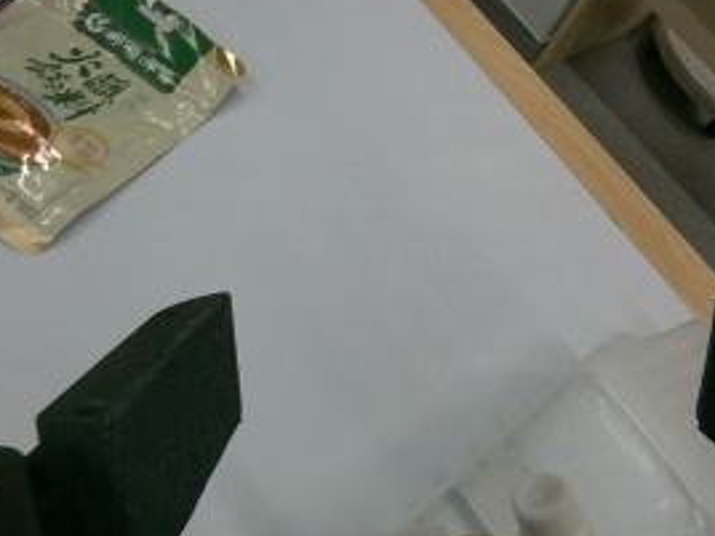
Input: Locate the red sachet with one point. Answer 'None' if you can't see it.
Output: None
